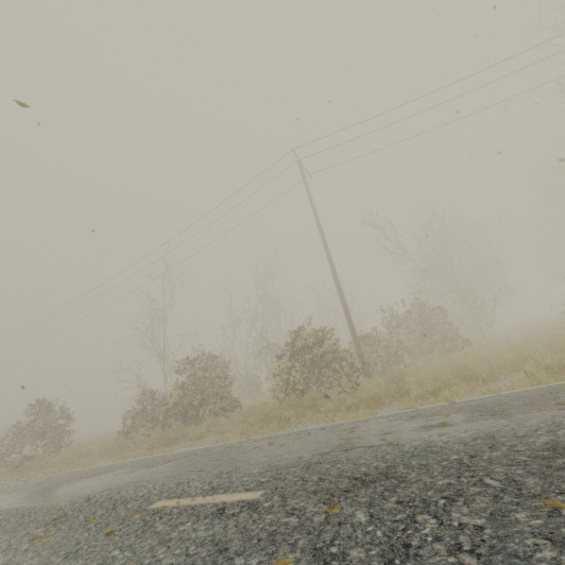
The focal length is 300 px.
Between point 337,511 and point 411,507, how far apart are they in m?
0.52

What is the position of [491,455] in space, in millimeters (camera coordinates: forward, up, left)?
(2554, -1452, -1735)

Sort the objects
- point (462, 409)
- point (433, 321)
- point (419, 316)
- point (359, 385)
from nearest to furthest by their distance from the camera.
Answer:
point (462, 409)
point (359, 385)
point (433, 321)
point (419, 316)

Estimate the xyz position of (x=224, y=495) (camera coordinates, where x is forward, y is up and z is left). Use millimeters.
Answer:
(3210, -2278, 622)

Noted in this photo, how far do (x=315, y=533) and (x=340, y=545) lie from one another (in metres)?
0.26

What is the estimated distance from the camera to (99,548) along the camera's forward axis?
8.83 feet

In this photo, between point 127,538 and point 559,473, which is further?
point 127,538

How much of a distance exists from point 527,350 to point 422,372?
8.77 feet

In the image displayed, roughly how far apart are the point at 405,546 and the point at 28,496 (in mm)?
7965

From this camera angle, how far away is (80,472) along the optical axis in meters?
8.02

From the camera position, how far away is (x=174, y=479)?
14.7 feet

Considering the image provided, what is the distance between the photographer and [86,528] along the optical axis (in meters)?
3.29

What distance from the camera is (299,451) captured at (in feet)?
14.2

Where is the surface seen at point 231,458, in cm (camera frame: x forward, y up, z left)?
(498, -293, 86)

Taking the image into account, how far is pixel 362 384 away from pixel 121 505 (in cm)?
826

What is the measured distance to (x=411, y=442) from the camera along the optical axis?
3.44m

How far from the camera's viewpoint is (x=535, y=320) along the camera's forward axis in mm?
29052

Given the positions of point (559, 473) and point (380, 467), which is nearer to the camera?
point (559, 473)

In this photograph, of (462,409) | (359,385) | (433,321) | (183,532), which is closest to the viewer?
(183,532)

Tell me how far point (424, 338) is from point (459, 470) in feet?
48.0

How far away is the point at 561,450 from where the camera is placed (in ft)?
7.70

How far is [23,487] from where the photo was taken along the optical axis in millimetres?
7708

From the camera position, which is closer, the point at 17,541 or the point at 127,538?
the point at 127,538
